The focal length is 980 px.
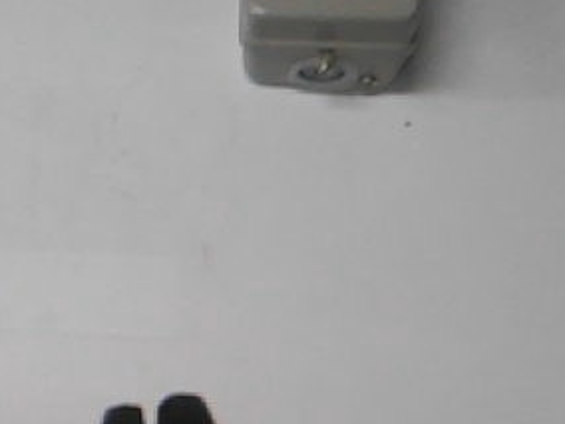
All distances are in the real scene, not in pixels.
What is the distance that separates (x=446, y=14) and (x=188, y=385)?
173mm

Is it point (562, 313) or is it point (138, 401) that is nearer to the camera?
point (138, 401)

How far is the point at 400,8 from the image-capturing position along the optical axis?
0.327 m

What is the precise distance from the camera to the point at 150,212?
348 mm

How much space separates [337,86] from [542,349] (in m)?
0.114

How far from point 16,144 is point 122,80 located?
0.154 ft

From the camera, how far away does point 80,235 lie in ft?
1.122

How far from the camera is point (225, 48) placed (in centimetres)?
37.5

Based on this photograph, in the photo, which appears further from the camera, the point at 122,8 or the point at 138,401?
the point at 122,8

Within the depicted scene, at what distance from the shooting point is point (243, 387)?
0.327 meters

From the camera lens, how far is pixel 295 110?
0.367m

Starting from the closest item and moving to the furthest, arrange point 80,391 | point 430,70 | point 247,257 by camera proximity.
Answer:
point 80,391
point 247,257
point 430,70

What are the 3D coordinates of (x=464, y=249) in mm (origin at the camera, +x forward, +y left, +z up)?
(351, -62, -13)

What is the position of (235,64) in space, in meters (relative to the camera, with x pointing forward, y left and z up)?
(0.372, 0.018, 0.056)

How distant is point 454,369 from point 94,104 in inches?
6.24

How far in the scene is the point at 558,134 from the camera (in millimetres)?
370

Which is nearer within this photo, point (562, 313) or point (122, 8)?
point (562, 313)

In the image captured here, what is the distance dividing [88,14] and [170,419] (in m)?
0.294

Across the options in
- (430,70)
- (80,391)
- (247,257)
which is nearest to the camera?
(80,391)

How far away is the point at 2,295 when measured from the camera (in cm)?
33.2

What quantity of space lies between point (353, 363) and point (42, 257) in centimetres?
11.3

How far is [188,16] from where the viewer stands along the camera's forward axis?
37.9cm

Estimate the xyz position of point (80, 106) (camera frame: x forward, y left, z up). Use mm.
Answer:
(361, 75, 40)
